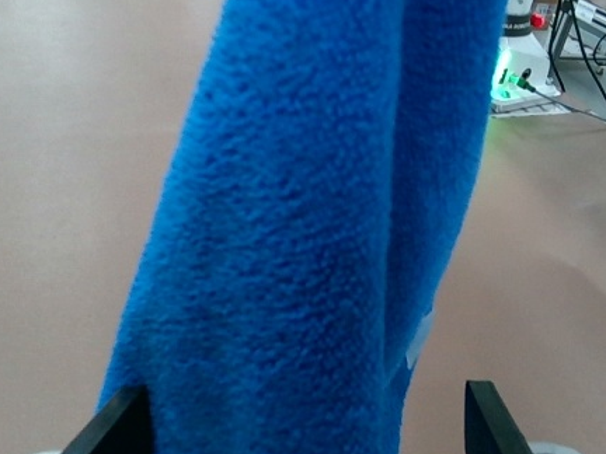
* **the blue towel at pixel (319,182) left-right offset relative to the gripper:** right by 5 mm
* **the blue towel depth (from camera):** 122 mm
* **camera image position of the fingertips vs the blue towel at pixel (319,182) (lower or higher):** lower
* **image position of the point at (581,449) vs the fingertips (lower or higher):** lower
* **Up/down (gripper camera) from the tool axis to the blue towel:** up
